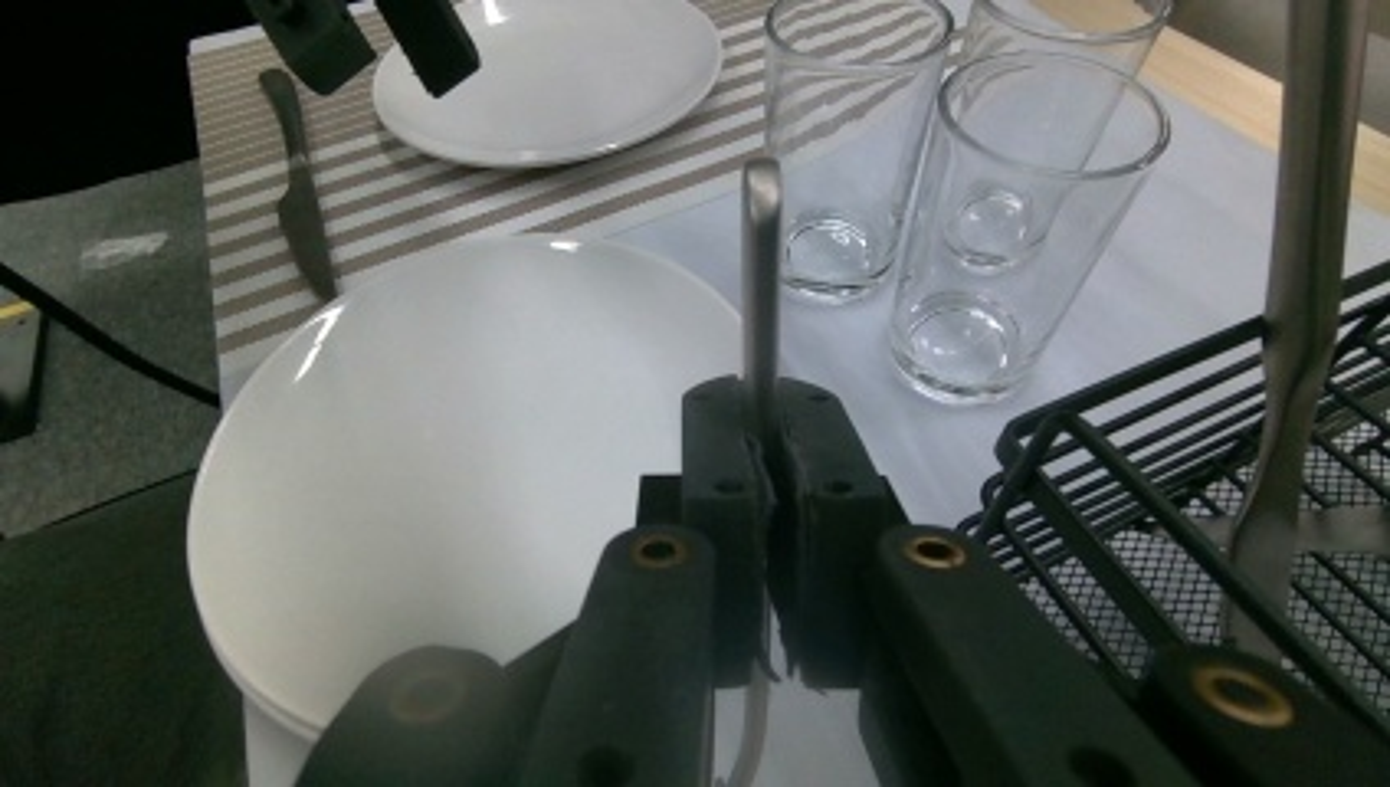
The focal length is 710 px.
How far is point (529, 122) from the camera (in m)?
0.398
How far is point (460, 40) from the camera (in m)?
0.264
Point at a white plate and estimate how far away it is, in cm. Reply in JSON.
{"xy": [601, 67], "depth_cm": 43.3}
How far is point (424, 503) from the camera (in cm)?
25.1
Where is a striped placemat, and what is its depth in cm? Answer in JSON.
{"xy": [408, 201], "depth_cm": 36.6}
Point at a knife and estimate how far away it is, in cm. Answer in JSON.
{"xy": [303, 214], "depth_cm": 35.9}
